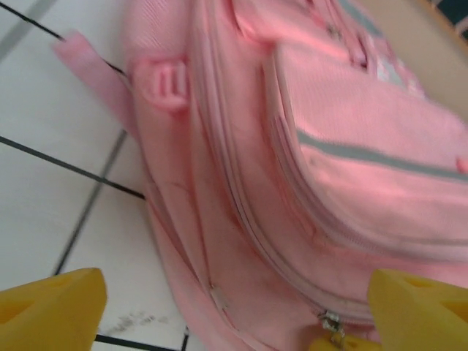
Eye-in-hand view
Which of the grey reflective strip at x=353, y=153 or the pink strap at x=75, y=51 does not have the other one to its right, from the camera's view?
the grey reflective strip
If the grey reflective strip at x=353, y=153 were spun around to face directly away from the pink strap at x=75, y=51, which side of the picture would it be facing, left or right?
right
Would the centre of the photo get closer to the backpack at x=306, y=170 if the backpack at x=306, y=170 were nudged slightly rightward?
no
